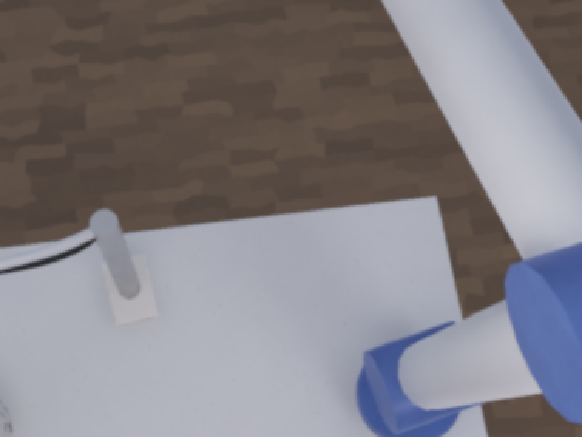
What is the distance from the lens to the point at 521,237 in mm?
591

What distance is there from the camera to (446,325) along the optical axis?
3.548 feet

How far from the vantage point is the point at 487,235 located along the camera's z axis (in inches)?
82.16

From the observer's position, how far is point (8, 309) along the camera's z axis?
120.6cm

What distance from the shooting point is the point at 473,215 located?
2100 mm

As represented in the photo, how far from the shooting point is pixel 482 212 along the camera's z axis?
82.82 inches

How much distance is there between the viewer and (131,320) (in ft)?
3.920
